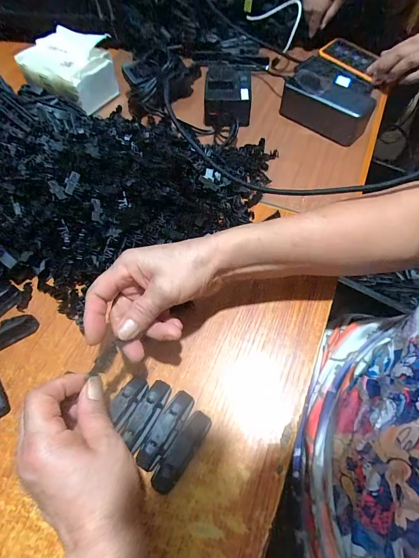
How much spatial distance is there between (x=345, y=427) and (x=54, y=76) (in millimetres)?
618

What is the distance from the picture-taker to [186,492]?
0.921ft

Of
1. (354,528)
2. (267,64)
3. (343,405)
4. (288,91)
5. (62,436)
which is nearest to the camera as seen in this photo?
(62,436)

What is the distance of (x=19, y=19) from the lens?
0.666 metres

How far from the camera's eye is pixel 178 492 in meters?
0.280

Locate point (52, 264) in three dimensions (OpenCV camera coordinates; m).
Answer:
(-0.184, -0.017, 0.371)

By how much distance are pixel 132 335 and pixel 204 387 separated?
99 mm

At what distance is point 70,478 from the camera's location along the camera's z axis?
0.676 feet

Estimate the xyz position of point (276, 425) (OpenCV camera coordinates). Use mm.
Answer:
(65, 141, 304)

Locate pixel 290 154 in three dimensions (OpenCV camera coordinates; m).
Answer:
(0.123, -0.191, 0.482)

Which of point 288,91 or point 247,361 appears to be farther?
point 288,91

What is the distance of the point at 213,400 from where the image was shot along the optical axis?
0.316 meters

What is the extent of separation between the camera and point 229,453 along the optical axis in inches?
11.63

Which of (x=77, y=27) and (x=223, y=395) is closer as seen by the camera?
(x=223, y=395)

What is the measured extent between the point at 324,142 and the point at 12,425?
54.4 cm

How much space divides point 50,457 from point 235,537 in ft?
0.554

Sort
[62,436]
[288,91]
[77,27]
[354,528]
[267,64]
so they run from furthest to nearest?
[77,27] > [267,64] > [288,91] > [354,528] > [62,436]

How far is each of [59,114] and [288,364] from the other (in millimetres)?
466

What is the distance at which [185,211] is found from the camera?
1.252 feet

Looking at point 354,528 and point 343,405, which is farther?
point 343,405

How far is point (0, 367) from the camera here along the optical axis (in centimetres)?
34.1

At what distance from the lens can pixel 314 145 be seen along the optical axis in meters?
0.482

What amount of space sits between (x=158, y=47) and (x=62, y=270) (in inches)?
14.93
